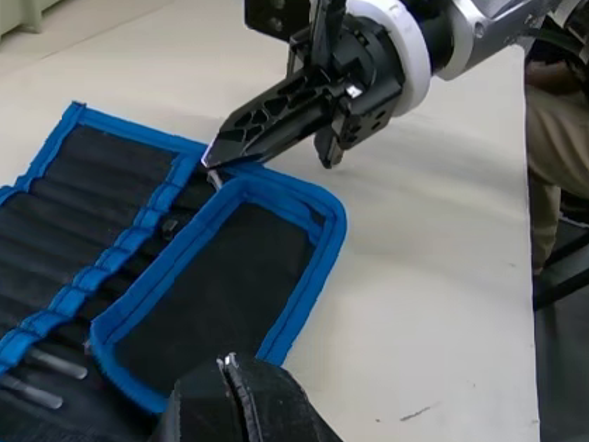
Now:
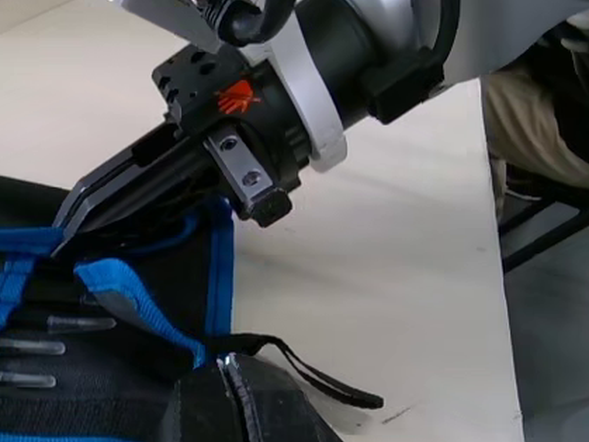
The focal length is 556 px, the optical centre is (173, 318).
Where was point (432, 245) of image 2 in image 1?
[463, 261]
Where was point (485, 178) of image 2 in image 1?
[523, 198]
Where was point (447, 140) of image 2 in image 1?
[487, 161]
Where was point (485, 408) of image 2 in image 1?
[504, 415]
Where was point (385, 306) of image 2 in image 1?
[412, 315]
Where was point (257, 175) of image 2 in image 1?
moved
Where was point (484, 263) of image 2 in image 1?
[514, 280]
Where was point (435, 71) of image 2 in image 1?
moved
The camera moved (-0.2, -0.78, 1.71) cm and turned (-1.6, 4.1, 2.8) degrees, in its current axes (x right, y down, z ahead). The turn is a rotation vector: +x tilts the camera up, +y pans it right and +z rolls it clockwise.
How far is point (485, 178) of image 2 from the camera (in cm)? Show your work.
Same point in image 1: (523, 198)
Lens distortion: too large to triangulate
Estimated depth ≈ 33.0 cm
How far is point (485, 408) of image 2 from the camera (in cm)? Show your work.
Same point in image 1: (504, 415)
Lens distortion: small
Without the rotation = (504, 415) rotated by (1.6, -4.1, -2.8) degrees = (455, 381)
Parallax in x = 455 - 485 = -30 px
Pixels from centre = 455 - 173 = 282 px
Depth = (focal length * move right - pixels from centre * move ahead) / parallax = (556 * (-0.2) - 282 * 1.71) / (-30) = (-111.2 - 482.22) / (-30) = -593.42 / (-30) = 19.8 cm
